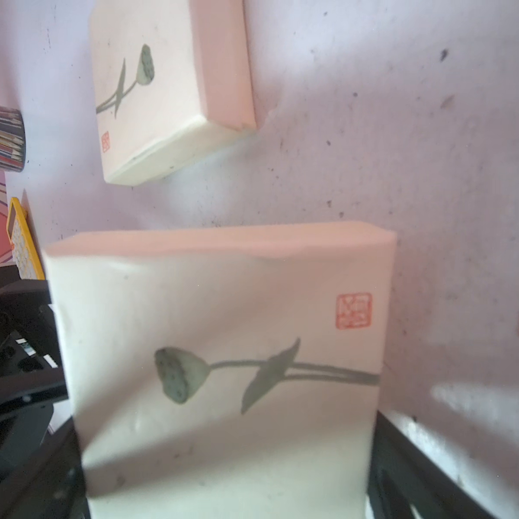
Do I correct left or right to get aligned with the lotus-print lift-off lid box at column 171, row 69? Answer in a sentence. To reach the lotus-print lift-off lid box at column 171, row 69, the hand has to go left.
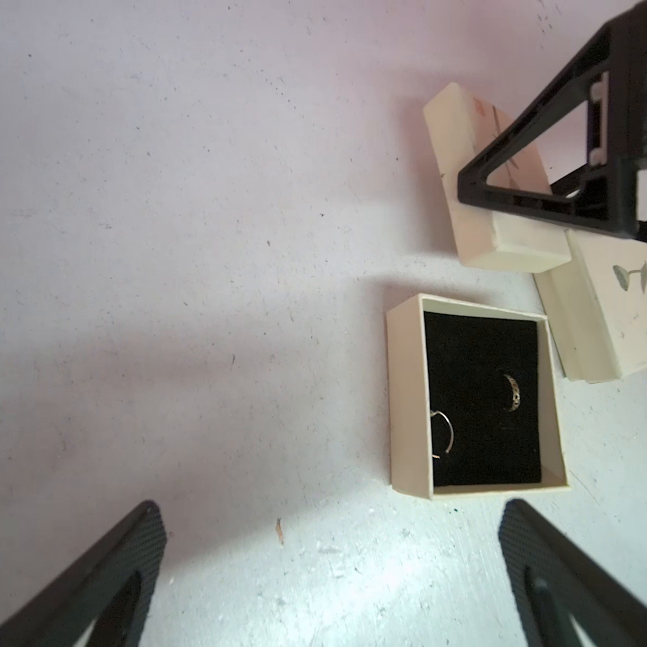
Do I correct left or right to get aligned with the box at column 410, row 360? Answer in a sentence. To reach the box at column 410, row 360, the hand has to go right.
